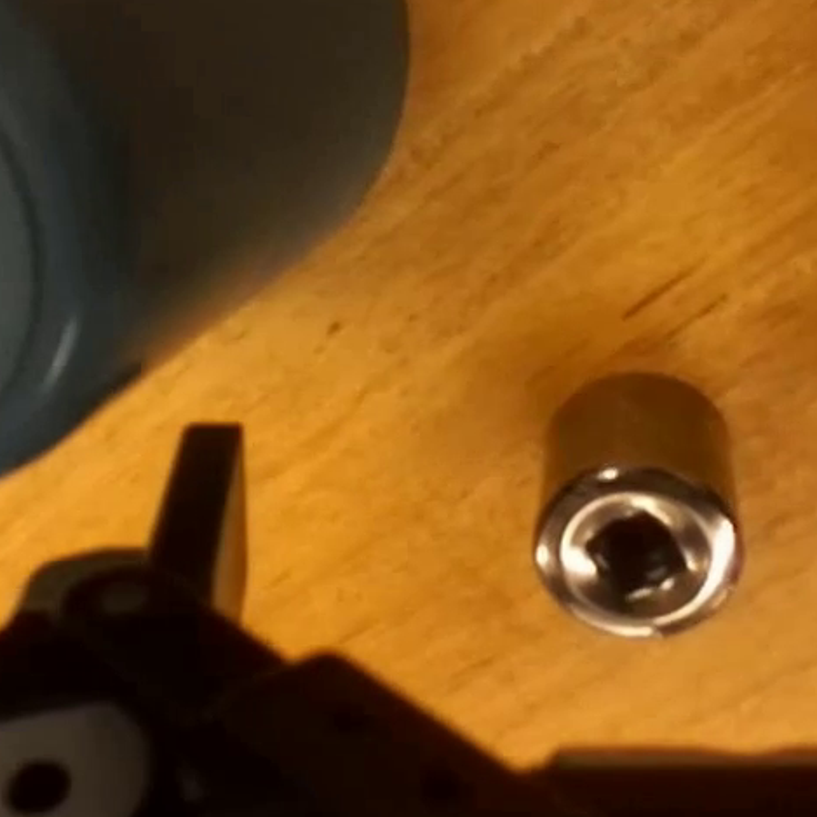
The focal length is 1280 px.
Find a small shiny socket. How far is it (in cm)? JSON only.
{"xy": [638, 544], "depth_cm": 16.4}
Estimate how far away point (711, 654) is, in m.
0.20
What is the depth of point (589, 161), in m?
0.18
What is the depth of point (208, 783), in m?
0.09
